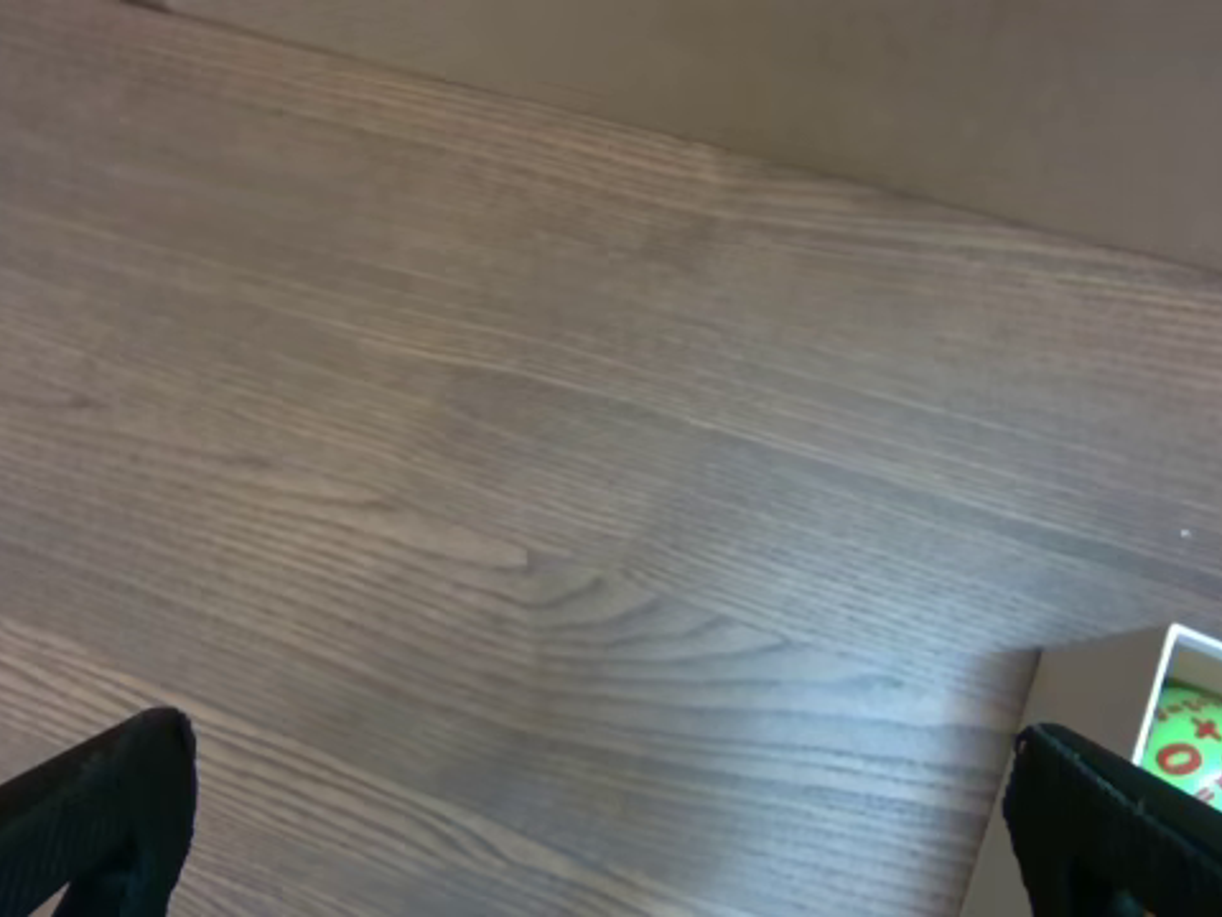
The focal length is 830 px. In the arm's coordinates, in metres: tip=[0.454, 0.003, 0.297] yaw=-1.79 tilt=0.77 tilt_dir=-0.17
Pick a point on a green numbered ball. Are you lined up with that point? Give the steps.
Green numbered ball: pixel (1205, 755)
Spot straight below the gripper: (636, 736)
Error right in the image ≈ 0.215 m
Error up in the image ≈ -0.004 m
Image right, in the arm's axes = (cos(yaw), sin(yaw)) = (cos(-1.79), sin(-1.79)) = (-0.217, -0.976)
Image up, in the arm's axes = (-sin(yaw), cos(yaw)) = (0.976, -0.217)
Move = error right * image right + error up * image up = 0.215 * (-0.217, -0.976) + (-0.004) * (0.976, -0.217) = (-0.051, -0.209) m
Goal = tip + move = (0.454, 0.003) + (-0.051, -0.209) = (0.403, -0.206) m
Length of the move = sqrt((-0.051)^2 + (-0.209)^2) = 0.215 m
Lined up (within 0.02 m)? 0.215 >= 0.02, so no
